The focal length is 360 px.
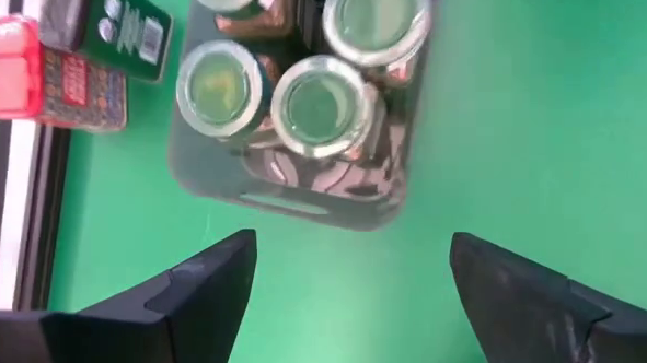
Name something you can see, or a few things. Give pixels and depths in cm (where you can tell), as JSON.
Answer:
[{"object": "red box", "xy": [12, 63], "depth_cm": 22.8}, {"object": "grey tray", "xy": [287, 200]}, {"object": "dark green tin", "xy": [127, 25], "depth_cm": 25.0}]

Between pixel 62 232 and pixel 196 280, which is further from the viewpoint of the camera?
pixel 62 232

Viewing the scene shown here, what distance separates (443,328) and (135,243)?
263mm

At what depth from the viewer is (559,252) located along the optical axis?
0.233 m

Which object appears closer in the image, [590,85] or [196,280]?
[196,280]

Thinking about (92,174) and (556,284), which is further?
(92,174)

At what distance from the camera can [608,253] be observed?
22.7 centimetres

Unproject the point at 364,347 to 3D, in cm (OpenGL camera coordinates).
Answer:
(3.1, -12.5, -26.4)

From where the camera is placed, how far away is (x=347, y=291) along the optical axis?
266 mm

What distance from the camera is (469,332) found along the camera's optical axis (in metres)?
0.247

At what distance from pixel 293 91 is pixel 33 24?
0.199m

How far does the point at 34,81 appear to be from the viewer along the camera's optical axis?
0.752ft

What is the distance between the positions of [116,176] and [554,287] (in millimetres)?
334

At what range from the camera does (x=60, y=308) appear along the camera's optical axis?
327mm

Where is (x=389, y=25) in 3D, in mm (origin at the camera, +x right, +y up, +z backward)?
(27, 64, -146)

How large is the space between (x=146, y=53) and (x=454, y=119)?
0.775 ft

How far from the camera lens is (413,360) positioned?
0.256m

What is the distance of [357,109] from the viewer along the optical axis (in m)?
0.150
